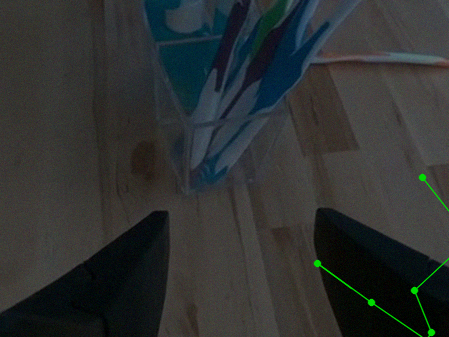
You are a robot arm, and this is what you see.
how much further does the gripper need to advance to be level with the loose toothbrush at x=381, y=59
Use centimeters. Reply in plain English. 25 cm from the fingertips.
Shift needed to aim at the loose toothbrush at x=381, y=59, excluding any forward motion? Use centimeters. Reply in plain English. Move 13 cm to the right and 1 cm up to align with the loose toothbrush at x=381, y=59.
